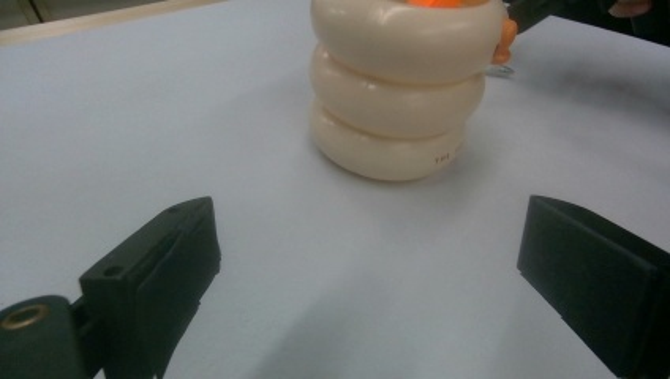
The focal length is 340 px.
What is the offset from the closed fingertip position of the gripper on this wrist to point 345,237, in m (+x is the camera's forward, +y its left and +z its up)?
(0.069, 0.004, -0.018)

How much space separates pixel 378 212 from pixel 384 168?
0.084 feet

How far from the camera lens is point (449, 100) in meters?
0.173

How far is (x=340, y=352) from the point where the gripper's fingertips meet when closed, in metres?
0.067

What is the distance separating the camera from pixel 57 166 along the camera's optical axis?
0.668ft

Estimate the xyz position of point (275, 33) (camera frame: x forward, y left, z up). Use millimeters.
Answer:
(358, 62, 163)

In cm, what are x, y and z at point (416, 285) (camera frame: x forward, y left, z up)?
(16.5, -3.9, -4.6)

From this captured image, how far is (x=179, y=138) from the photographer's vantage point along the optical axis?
0.754 feet

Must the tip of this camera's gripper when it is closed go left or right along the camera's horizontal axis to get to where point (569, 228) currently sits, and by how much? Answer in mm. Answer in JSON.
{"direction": "right", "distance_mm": 43}

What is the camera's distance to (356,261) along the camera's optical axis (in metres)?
0.173

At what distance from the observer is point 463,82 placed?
17.3 centimetres

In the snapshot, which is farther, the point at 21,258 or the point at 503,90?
the point at 503,90

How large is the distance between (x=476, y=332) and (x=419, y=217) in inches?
2.64

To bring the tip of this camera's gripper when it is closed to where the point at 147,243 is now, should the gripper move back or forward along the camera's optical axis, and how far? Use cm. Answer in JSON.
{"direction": "back", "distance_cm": 4.5}

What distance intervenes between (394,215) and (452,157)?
0.173 feet

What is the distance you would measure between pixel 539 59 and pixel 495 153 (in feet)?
0.649

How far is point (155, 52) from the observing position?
30.8 cm

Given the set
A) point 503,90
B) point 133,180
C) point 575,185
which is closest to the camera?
point 133,180

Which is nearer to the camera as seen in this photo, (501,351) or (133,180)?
(501,351)

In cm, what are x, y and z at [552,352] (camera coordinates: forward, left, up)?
(14.6, -9.3, -7.0)

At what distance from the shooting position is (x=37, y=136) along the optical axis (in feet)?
0.722

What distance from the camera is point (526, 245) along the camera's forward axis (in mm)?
90

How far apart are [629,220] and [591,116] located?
0.122 m

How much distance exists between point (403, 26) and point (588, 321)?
127 mm

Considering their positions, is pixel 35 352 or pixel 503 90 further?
pixel 503 90

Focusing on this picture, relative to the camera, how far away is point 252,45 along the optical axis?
33.4cm

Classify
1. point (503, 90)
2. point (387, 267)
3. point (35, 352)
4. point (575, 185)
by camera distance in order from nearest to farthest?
point (35, 352) < point (387, 267) < point (575, 185) < point (503, 90)
